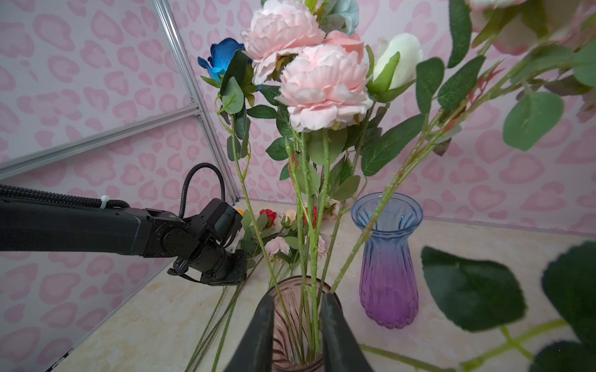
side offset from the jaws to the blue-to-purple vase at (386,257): Right 14 centimeters.
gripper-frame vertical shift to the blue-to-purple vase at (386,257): Down 15 centimeters.
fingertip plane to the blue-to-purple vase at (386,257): 18 centimeters.
